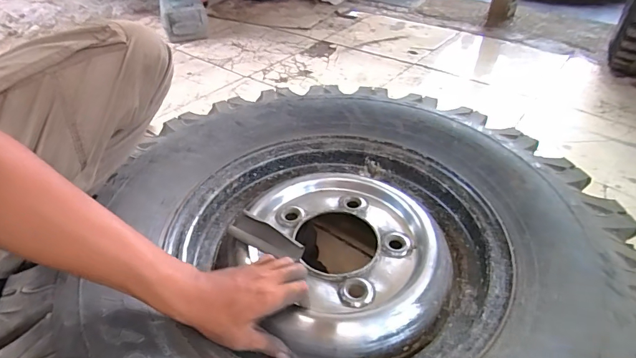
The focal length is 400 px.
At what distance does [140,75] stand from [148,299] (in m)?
0.27

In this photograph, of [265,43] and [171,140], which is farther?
[265,43]

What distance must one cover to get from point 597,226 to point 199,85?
1.09m

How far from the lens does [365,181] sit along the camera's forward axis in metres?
0.62

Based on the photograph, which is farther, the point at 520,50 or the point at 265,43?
the point at 265,43

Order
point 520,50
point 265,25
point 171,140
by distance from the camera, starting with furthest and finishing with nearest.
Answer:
1. point 265,25
2. point 520,50
3. point 171,140

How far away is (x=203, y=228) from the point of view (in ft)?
1.92

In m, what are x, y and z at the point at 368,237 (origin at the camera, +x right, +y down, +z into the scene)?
(0.094, 0.107, 0.734)

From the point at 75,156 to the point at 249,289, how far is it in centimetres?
24.5

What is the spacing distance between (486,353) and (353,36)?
128.5 centimetres

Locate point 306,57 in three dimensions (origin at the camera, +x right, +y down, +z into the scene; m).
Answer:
(-0.040, -0.424, 1.387)

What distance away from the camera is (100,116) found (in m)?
0.46

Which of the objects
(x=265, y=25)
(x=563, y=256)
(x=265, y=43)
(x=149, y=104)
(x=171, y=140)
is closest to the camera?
(x=563, y=256)

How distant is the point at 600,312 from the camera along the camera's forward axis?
15.28 inches

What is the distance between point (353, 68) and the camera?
1283mm

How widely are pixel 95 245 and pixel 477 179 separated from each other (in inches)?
19.35

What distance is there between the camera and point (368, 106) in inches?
27.98

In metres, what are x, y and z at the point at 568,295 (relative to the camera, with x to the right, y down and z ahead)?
(0.257, 0.119, 0.409)

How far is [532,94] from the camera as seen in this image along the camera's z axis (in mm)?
1105

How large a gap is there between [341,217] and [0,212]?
21.63 inches

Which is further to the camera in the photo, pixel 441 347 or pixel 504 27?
pixel 504 27

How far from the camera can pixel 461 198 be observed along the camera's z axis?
0.58m

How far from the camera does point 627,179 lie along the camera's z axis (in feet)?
2.66
